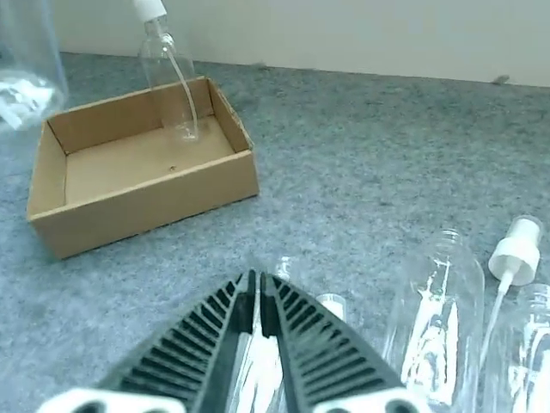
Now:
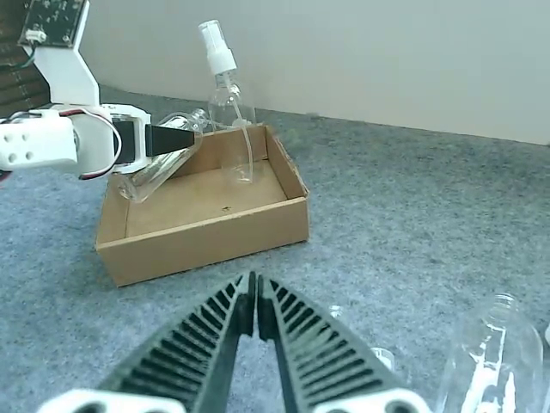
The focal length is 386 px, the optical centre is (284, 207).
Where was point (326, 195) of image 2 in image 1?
[275, 147]
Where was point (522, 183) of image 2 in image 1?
[468, 122]
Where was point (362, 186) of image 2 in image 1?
[311, 135]
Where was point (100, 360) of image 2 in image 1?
[47, 337]
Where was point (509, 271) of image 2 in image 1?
[455, 207]
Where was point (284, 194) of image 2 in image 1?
[232, 149]
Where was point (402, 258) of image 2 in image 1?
[353, 204]
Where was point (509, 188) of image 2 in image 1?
[455, 127]
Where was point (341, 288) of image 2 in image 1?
[293, 239]
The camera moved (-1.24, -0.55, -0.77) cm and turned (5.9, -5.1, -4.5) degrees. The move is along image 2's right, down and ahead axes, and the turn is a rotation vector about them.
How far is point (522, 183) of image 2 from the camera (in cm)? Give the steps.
Same point in image 1: (468, 122)
Lens distortion: small
With the camera's turn undone = (468, 122) rotated by (-5.9, 5.1, 4.5) degrees = (514, 176)
Parallax in x = 514 - 522 = -8 px, too small to triangulate
Estimated depth ≈ 34.4 cm
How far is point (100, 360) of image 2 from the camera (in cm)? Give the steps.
Same point in image 1: (47, 337)
Lens distortion: small
With the camera's turn undone = (47, 337) rotated by (-5.9, 5.1, 4.5) degrees = (74, 357)
Parallax in x = 74 - 100 = -26 px
Pixels from centre = 74 - 284 = -210 px
Depth = (focal length · move right - pixels from centre · move ahead) / parallax = (386 · (-1.24) - (-210) · (-0.77)) / (-26) = (-478.64 - 161.7) / (-26) = -640.34 / (-26) = 24.6 cm
